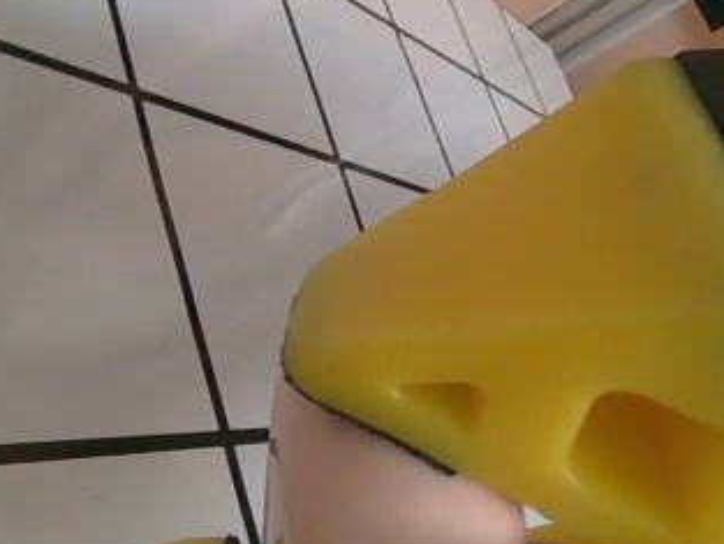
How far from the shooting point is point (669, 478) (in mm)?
65

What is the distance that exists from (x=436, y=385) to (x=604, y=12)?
2.415ft

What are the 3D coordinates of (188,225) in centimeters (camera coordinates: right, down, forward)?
(-4.7, -1.3, 24.6)

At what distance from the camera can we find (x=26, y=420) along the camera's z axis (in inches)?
7.00

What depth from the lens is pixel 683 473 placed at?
6.5 cm

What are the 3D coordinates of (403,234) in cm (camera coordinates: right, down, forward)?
(0.3, -0.3, 7.5)

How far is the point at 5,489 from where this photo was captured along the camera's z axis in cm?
16.8

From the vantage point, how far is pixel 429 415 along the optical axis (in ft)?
0.221

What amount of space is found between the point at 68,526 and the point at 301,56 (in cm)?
22.2

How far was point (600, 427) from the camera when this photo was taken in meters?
0.066

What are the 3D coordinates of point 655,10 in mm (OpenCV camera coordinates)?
(237, -211, 733)

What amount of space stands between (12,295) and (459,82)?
1.138ft

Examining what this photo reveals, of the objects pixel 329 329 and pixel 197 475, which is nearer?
pixel 329 329

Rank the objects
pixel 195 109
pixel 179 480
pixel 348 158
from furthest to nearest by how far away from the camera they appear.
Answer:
1. pixel 348 158
2. pixel 195 109
3. pixel 179 480

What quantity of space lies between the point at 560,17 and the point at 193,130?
1.829ft

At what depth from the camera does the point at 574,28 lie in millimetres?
755

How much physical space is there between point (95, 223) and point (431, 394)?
0.544 feet

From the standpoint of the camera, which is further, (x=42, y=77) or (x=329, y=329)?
(x=42, y=77)

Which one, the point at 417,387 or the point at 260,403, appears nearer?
the point at 417,387

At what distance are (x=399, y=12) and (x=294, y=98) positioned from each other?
15.5 centimetres

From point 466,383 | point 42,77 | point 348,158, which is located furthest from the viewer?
point 348,158

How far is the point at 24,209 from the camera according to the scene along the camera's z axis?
20.1 cm

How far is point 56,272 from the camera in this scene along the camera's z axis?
0.201 metres
